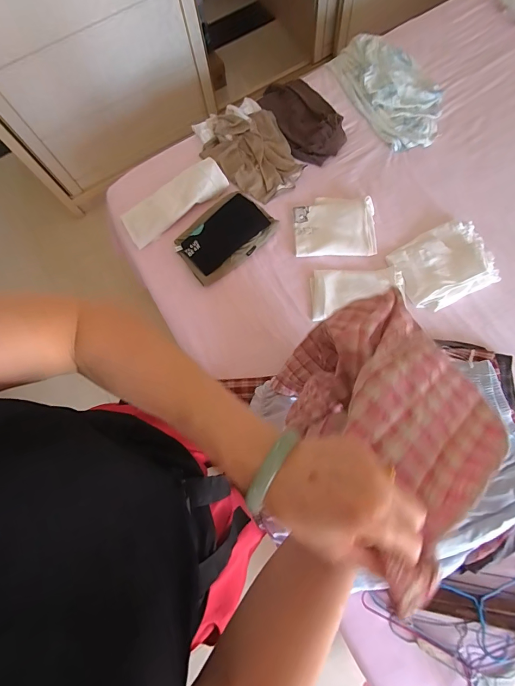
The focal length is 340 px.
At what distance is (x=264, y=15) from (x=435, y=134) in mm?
1606

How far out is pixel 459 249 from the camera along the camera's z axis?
90.9 cm

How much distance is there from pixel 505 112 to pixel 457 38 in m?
0.382

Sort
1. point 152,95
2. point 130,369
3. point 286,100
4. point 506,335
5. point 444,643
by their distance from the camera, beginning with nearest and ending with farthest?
1. point 130,369
2. point 444,643
3. point 506,335
4. point 286,100
5. point 152,95

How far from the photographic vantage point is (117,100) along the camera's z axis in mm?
1274

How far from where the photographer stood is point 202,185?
1020 mm

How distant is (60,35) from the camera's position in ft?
3.482

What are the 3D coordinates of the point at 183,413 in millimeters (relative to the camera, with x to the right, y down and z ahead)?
(-59, 55, 272)

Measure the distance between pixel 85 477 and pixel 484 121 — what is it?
57.36 inches

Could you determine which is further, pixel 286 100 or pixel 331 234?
pixel 286 100

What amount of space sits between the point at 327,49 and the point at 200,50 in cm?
74.5

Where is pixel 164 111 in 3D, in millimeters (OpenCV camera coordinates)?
(-394, -984, 1392)

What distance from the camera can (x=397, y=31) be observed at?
3.951 ft

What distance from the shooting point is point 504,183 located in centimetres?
101.2

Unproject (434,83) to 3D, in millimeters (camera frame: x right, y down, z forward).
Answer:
(599, -881, 1093)

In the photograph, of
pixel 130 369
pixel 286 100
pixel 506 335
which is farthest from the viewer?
pixel 286 100

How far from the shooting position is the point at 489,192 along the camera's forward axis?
1002 millimetres

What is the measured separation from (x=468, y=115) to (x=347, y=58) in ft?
1.589

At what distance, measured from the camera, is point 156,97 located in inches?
52.49

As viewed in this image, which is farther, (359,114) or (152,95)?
(152,95)

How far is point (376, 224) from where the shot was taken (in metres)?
0.992

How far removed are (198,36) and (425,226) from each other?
3.770 ft
